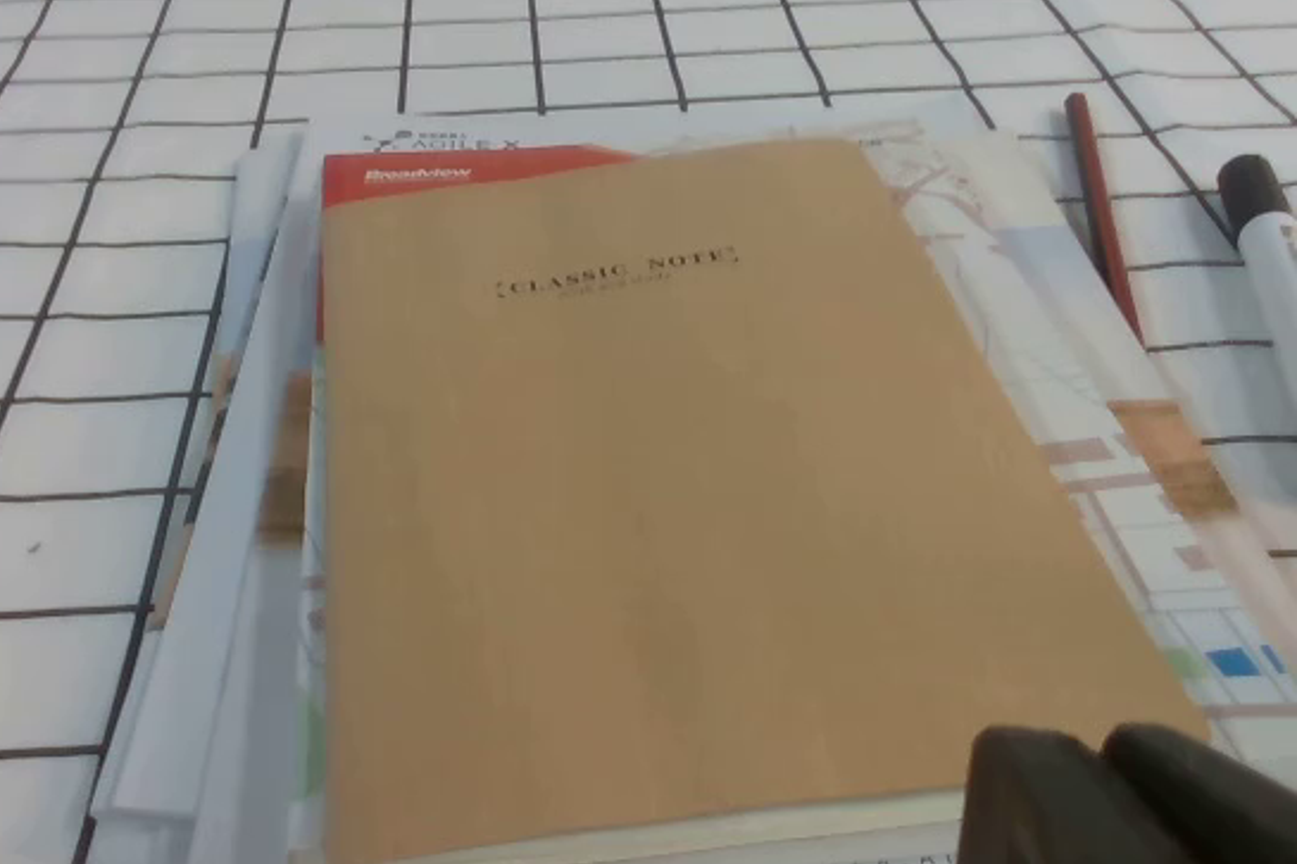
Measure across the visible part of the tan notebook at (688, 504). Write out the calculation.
Real size ≈ 14.2 cm
Endpoints: (326, 518), (1066, 491)
Size in pixels = sqrt((1066 - 326)^2 + (518 - 491)^2) = 740 px
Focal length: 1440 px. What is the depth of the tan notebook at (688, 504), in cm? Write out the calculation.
Depth = focal length * real size / size in pixels = 1440 * 14.2 / 740 = 27.6 cm
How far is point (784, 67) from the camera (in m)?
0.509
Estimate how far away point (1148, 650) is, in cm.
24.5
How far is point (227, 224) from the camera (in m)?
0.439
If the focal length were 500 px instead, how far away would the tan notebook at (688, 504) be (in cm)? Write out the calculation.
Depth = focal length * real size / size in pixels = 500 * 14.2 / 740 = 9.6 cm
